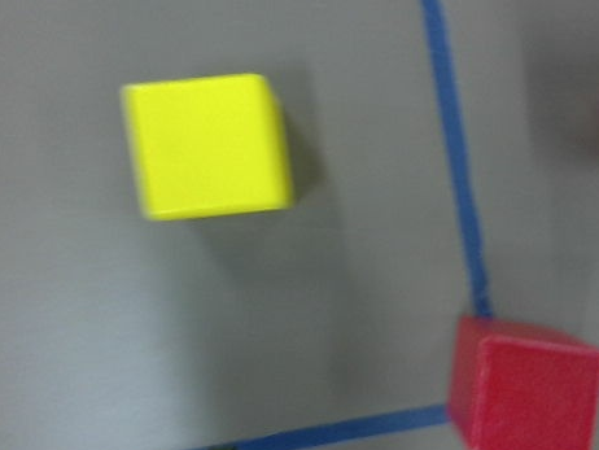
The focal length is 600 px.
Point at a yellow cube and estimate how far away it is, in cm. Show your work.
Position in the image: (208, 144)
Edge pixels: (200, 78), (214, 214)
Size in the image = sqrt((214 - 200)^2 + (214 - 78)^2) = 137 px
Actual size ≈ 4.9 cm
Depth = focal length * actual size / size in the image = 600 * 4.9 / 137 = 21.5 cm
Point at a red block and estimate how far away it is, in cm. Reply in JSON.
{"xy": [525, 393], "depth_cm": 23.2}
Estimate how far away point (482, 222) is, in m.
0.274
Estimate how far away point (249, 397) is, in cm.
27.5
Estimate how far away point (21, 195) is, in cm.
26.3
